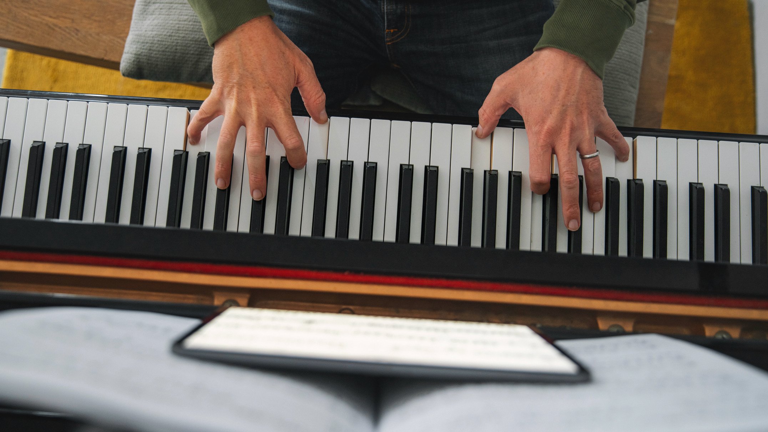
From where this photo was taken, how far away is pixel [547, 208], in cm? The depth is 52.4 cm.
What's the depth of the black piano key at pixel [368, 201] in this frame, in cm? Close to 51.7 cm.
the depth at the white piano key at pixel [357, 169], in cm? Approximately 52.8 cm.
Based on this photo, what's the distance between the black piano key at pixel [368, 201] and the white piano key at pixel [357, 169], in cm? Around 4.2 cm, point to point.
